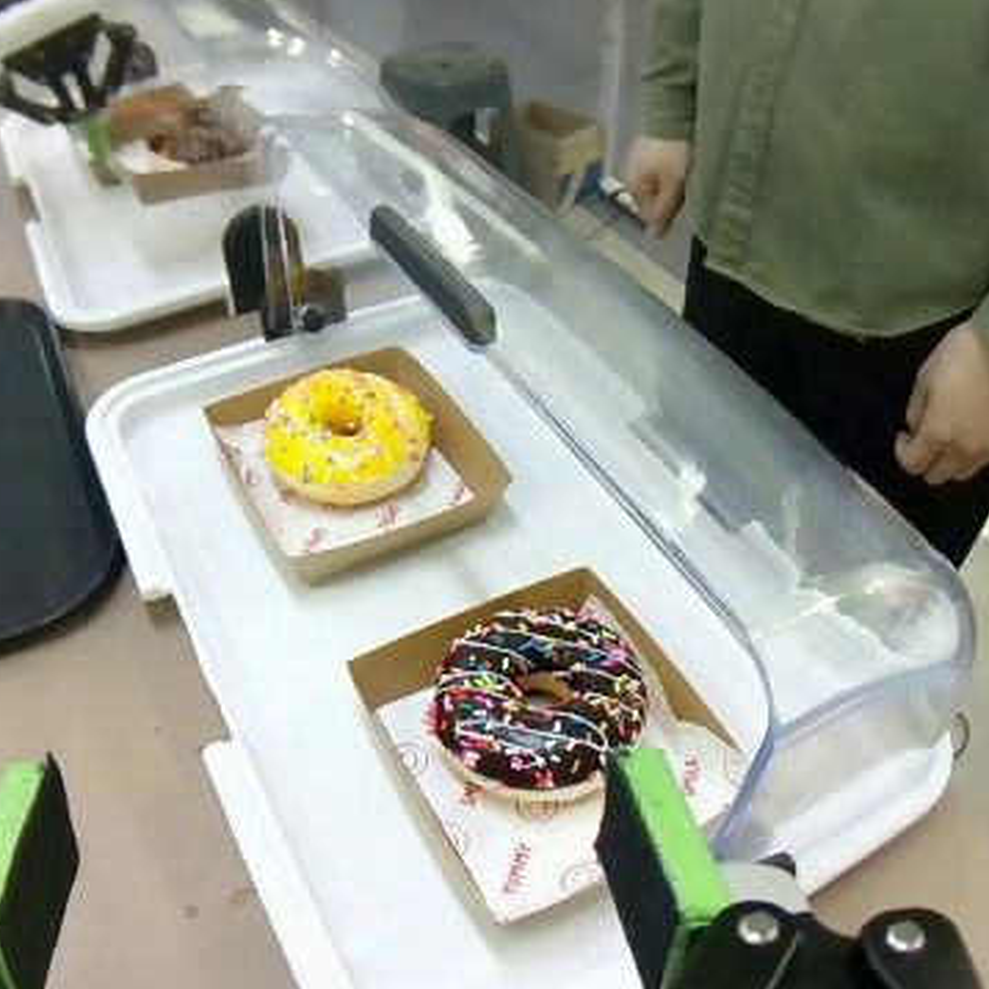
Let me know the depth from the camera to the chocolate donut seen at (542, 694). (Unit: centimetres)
approximately 41 cm
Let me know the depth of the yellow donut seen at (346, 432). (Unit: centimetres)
approximately 57 cm
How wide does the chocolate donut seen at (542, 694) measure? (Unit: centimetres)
approximately 9 cm
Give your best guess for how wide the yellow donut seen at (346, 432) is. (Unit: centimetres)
approximately 9 cm
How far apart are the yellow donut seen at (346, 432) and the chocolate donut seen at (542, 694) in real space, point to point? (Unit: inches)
approximately 8 in
